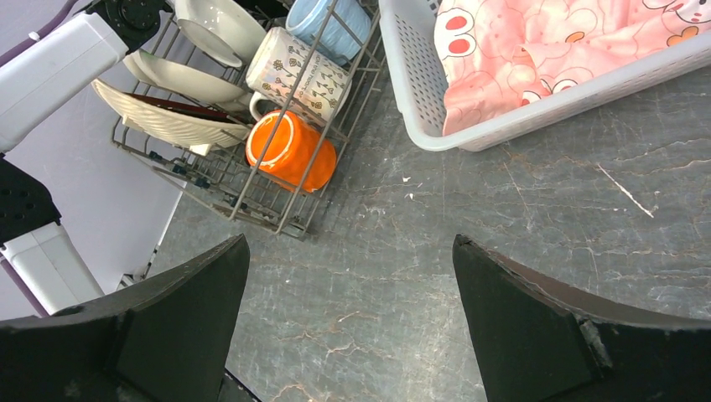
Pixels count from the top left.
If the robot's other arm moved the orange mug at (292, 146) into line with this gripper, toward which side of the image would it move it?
Right
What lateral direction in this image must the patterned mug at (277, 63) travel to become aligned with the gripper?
Right
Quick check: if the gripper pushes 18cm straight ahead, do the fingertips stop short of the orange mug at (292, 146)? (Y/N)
Y
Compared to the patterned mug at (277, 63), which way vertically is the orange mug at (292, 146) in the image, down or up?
Down
